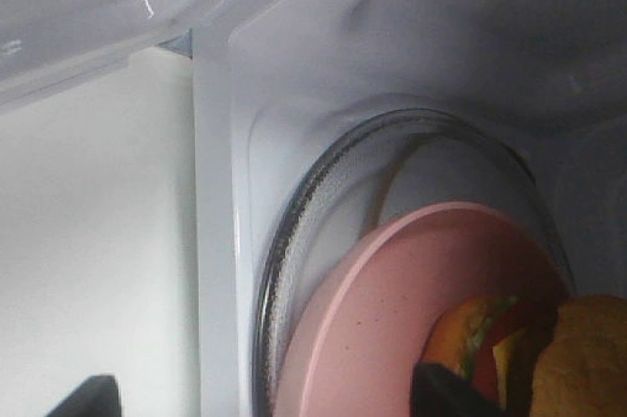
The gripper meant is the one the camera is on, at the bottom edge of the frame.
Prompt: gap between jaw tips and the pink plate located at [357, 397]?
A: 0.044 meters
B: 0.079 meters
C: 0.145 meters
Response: C

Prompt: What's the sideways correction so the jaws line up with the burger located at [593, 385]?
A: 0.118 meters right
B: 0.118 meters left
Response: A

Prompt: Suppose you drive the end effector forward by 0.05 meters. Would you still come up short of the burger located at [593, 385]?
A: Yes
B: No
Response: A

